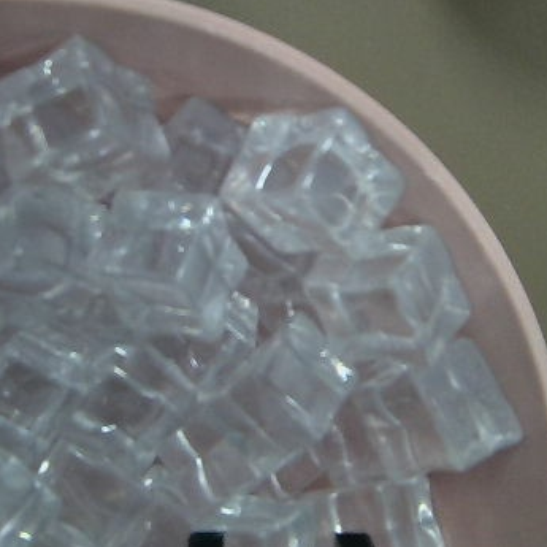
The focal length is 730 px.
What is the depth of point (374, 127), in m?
0.128
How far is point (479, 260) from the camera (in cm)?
13.7
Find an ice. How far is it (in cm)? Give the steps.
Location: (76, 121)
Endpoints: (3, 143), (150, 98)
Apparent span = sqrt((150 - 3)^2 + (143 - 98)^2) = 154 px
True span ≈ 2.8 cm
Depth = focal length * true span / apparent span = 730 * 2.8 / 154 = 13.3 cm
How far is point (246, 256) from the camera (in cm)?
14.7
